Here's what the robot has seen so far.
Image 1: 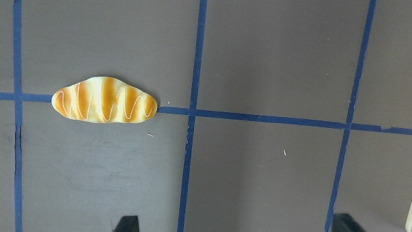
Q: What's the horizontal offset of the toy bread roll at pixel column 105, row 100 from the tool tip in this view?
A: Left: 0.155 metres.
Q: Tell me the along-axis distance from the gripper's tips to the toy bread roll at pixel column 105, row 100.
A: 0.263 metres.
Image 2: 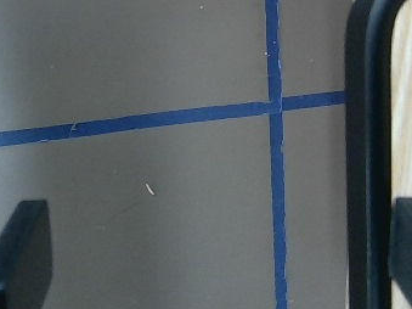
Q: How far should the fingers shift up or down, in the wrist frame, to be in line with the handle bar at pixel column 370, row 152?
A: Up: 0.024 metres.
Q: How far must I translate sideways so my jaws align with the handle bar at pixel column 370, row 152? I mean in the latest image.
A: Right: 0.036 metres.
